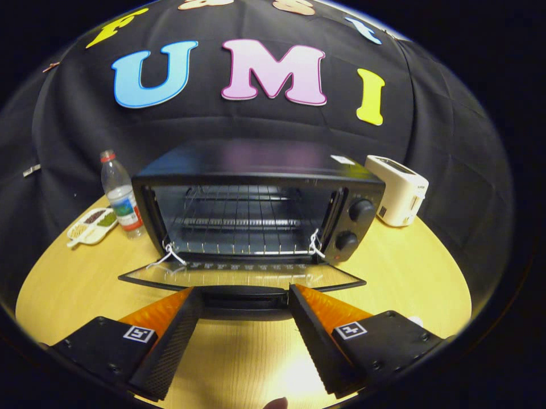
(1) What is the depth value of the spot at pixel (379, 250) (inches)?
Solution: 14.4
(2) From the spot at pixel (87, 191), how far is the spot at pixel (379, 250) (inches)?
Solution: 38.0
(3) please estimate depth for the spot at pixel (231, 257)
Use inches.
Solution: 11.2
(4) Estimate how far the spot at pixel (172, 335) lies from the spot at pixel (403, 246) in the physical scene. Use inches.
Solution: 19.8
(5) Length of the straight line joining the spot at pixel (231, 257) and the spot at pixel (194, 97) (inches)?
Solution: 20.5
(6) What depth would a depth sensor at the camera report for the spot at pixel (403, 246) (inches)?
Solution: 15.0
